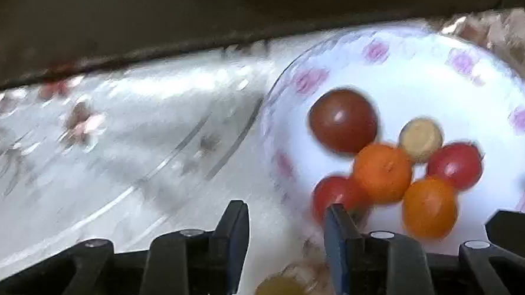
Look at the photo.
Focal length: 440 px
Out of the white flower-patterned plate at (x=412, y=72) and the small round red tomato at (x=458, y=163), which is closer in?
The small round red tomato.
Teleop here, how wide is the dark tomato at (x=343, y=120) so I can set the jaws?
About 1.4in.
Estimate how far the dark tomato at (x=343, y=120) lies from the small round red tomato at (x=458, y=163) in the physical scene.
About 2.7in.
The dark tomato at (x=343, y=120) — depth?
About 9.3in.
